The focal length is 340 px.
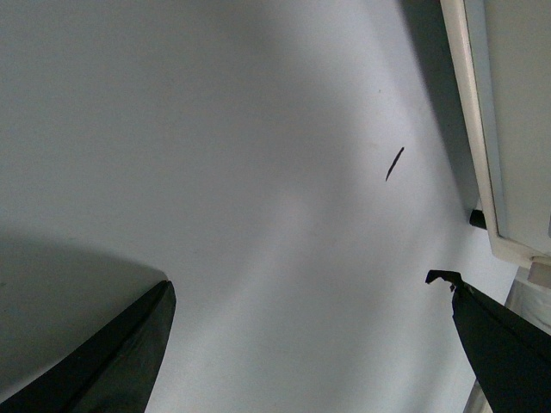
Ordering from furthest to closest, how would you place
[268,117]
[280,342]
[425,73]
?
[425,73]
[280,342]
[268,117]

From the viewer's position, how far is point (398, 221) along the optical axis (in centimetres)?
20.4

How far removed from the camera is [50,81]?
68 millimetres

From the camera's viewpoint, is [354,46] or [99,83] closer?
[99,83]

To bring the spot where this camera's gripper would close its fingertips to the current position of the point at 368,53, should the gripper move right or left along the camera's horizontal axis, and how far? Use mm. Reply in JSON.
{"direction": "right", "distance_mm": 29}

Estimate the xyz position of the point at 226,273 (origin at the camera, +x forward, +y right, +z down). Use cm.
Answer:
(11.4, -1.6, 2.0)

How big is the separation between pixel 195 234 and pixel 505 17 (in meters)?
0.125

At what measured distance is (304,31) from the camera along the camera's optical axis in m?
0.111

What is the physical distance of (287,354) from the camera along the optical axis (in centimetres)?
15.2

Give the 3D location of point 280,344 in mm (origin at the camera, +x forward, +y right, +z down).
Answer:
(146, 2, 57)

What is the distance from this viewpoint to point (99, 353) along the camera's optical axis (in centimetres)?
6.8

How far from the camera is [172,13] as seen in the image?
8.0 cm

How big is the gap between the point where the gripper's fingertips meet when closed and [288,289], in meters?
0.040

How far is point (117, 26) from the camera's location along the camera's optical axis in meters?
0.073

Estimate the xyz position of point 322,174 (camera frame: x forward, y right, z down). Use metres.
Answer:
(0.137, 0.019, -0.015)

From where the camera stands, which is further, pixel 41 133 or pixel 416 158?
pixel 416 158

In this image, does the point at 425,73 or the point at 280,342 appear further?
the point at 425,73

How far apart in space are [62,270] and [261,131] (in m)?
0.067

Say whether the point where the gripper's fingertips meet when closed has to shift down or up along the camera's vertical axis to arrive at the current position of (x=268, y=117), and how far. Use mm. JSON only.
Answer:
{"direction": "up", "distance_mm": 51}

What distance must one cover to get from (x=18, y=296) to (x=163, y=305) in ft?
0.101

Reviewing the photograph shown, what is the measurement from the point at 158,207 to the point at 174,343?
0.044 m

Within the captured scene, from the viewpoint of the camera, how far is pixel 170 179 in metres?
0.091

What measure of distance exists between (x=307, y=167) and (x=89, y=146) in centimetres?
7.6

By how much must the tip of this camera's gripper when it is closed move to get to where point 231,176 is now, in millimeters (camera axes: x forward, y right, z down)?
(3, -22, -32)

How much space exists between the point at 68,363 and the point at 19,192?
35mm

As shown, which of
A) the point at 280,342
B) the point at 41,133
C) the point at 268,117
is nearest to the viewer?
the point at 41,133

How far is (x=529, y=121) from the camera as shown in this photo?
0.151 meters
